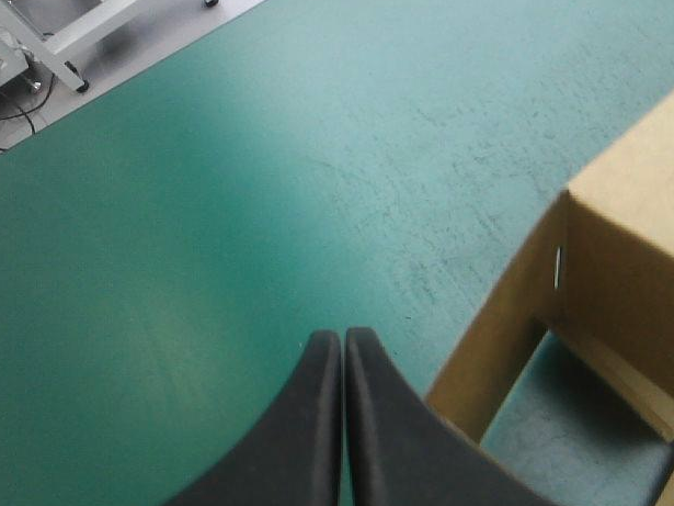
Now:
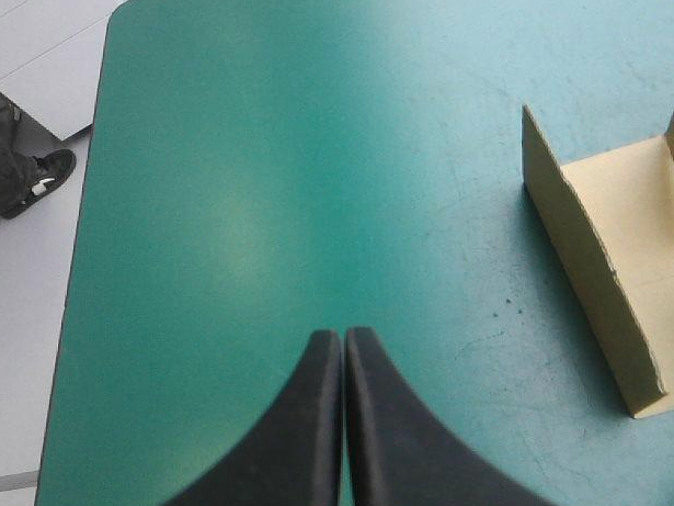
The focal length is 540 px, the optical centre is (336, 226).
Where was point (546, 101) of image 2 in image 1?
[361, 160]
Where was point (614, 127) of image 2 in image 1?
[420, 166]
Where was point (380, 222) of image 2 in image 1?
[250, 315]
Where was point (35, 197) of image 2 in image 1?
out of view
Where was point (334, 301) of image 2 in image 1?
[228, 407]
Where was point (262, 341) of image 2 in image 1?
[168, 475]
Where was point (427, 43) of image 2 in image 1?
[248, 138]
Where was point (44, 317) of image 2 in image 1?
out of view
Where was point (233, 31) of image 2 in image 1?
[66, 177]
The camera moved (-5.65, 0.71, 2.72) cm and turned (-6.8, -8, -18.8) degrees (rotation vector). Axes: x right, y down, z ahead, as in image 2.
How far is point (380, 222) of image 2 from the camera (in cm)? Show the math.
In image 1: (250, 315)
Lens distortion: small
Without the rotation = (250, 315) rotated by (6.8, 8, 18.8) degrees = (312, 231)
Shift in x = 312 - 380 = -68 px
Pixels from centre = 312 - 336 = -24 px
Depth = (focal length * move right - pixels from centre * move ahead) / shift = (540 * (-5.65) - (-24) * 2.72) / (-68) = (-3051 - (-65.28)) / (-68) = -2985.72 / (-68) = 43.9 cm
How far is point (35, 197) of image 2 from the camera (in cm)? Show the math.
In image 1: out of view, so can't triangulate
Depth by eye ≈ 180.7 cm
